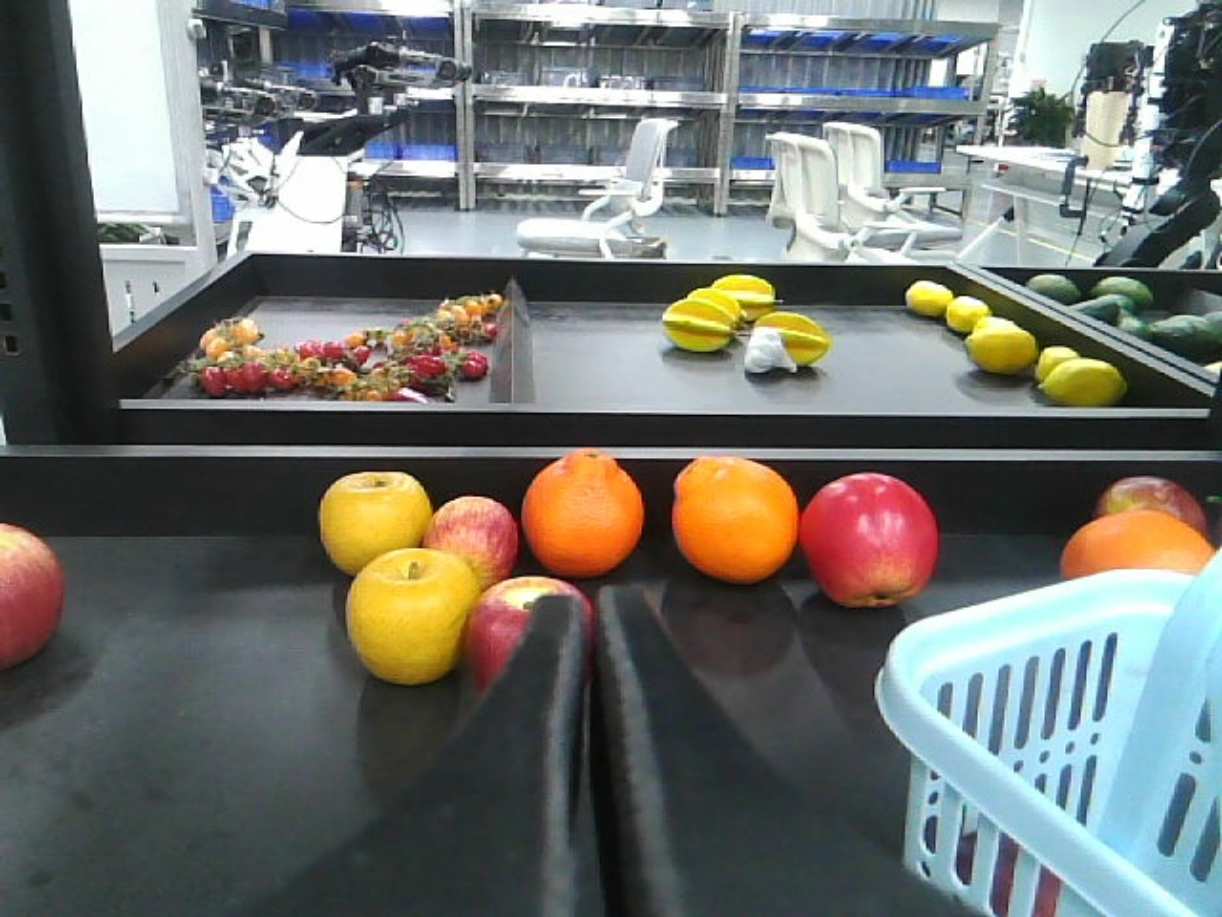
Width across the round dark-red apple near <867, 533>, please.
Approximately 9.1 centimetres.
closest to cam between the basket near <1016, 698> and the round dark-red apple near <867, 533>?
I'd say the basket.
